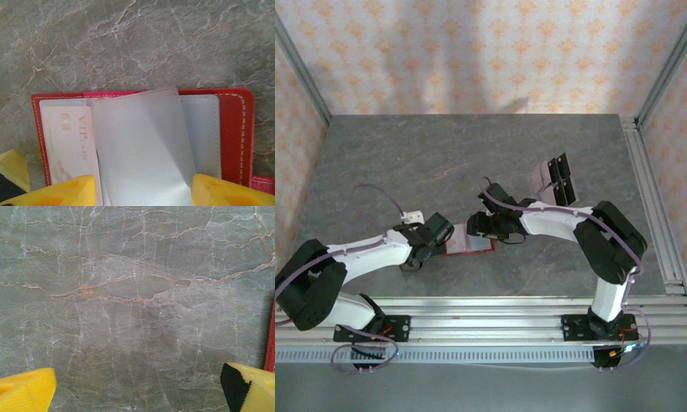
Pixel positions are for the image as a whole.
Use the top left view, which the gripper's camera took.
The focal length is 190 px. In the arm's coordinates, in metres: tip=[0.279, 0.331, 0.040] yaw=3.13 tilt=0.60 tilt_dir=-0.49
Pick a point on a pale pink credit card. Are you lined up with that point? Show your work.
Pale pink credit card: pixel (66, 143)
Spot straight below the gripper: (154, 172)
Gap right in the picture ≈ -0.076 m
Gap up in the picture ≈ 0.002 m
Picture right, in the arm's axes = (cos(yaw), sin(yaw)) = (cos(3.13), sin(3.13)) = (-1.000, 0.012)
Picture up, in the arm's axes = (-sin(yaw), cos(yaw)) = (-0.012, -1.000)
Move = gap right × picture right + gap up × picture up = -0.076 × (-1.000, 0.012) + 0.002 × (-0.012, -1.000) = (0.076, -0.003) m
Goal = tip + move = (0.279, 0.331) + (0.076, -0.003) = (0.355, 0.328) m
Distance to move = √(0.076² + (-0.003)²) = 0.076 m
Lined up (within 0.02 m)? 0.076 ≥ 0.02, so no
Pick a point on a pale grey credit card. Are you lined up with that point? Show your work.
Pale grey credit card: pixel (73, 152)
Spot straight below the gripper: (154, 172)
Gap right in the picture ≈ -0.070 m
Gap up in the picture ≈ -0.004 m
Picture right, in the arm's axes = (cos(yaw), sin(yaw)) = (cos(3.13), sin(3.13)) = (-1.000, 0.012)
Picture up, in the arm's axes = (-sin(yaw), cos(yaw)) = (-0.012, -1.000)
Move = gap right × picture right + gap up × picture up = -0.070 × (-1.000, 0.012) + (-0.004) × (-0.012, -1.000) = (0.070, 0.003) m
Goal = tip + move = (0.279, 0.331) + (0.070, 0.003) = (0.349, 0.334) m
Distance to move = √(0.070² + 0.003²) = 0.070 m
Lined up (within 0.02 m)? 0.070 ≥ 0.02, so no
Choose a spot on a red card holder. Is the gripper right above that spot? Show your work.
Red card holder: pixel (233, 138)
Spot straight below the gripper: (154, 172)
Gap right in the picture ≈ 0.037 m
Gap up in the picture ≈ 0.024 m
Picture right, in the arm's axes = (cos(yaw), sin(yaw)) = (cos(3.13), sin(3.13)) = (-1.000, 0.012)
Picture up, in the arm's axes = (-sin(yaw), cos(yaw)) = (-0.012, -1.000)
Move = gap right × picture right + gap up × picture up = 0.037 × (-1.000, 0.012) + 0.024 × (-0.012, -1.000) = (-0.037, -0.024) m
Goal = tip + move = (0.279, 0.331) + (-0.037, -0.024) = (0.242, 0.307) m
Distance to move = √((-0.037)² + (-0.024)²) = 0.044 m
Lined up (within 0.02 m)? 0.044 ≥ 0.02, so no
